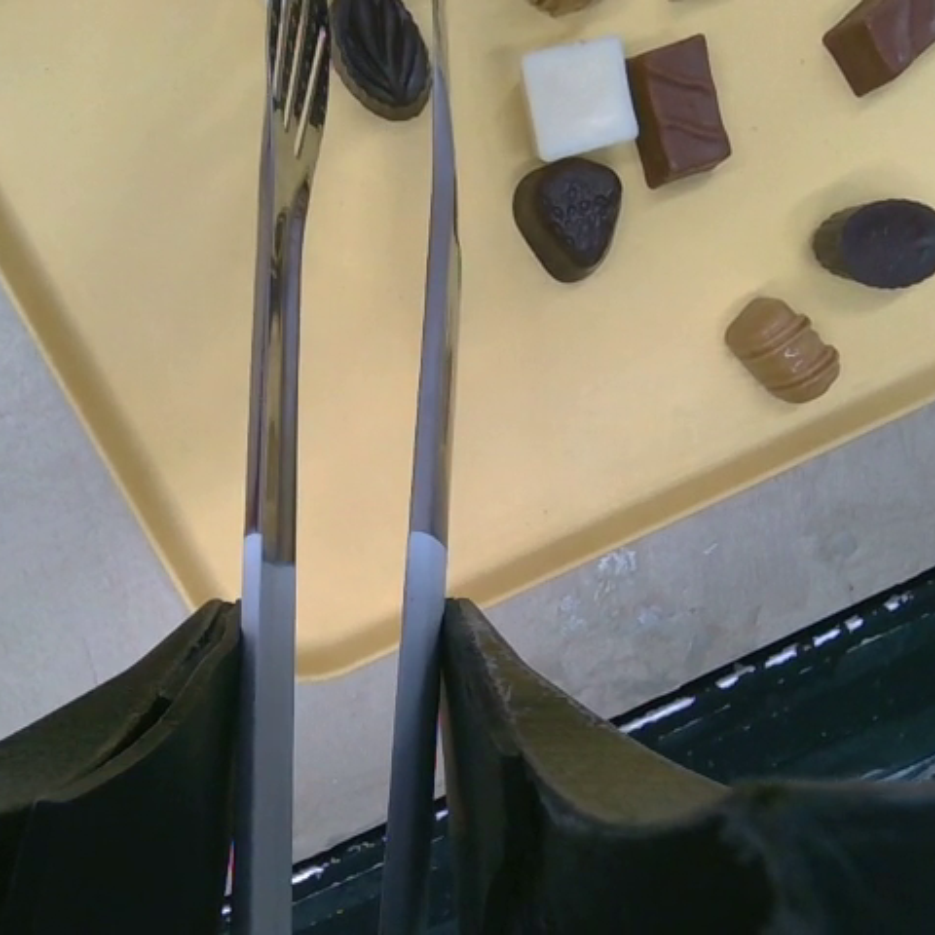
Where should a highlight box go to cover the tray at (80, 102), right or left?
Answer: left
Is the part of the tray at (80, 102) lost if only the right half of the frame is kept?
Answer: yes
